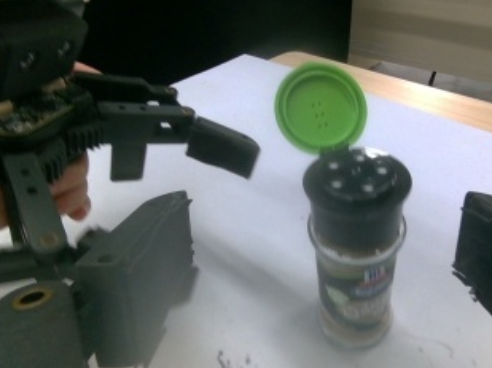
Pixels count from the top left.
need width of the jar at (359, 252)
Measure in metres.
0.035 metres
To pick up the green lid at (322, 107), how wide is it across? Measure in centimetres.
4.0 centimetres
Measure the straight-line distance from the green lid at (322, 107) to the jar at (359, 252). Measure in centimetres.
6.5 centimetres
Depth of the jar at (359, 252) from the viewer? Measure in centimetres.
13.6 centimetres
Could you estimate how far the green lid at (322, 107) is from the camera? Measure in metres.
0.155 metres
